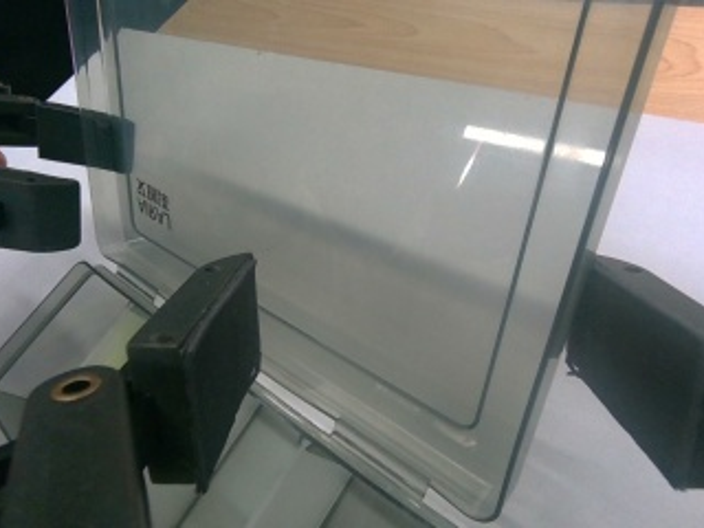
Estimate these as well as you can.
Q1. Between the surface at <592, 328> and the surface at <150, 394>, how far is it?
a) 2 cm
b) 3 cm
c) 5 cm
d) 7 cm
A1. d) 7 cm

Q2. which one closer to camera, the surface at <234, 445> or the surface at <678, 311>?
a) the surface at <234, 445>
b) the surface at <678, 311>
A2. b) the surface at <678, 311>

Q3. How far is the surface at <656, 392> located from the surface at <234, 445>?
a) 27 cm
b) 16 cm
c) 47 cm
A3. b) 16 cm

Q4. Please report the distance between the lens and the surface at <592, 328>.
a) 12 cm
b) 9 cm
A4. b) 9 cm

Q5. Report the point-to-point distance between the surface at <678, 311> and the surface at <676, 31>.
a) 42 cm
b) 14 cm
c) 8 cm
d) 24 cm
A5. d) 24 cm

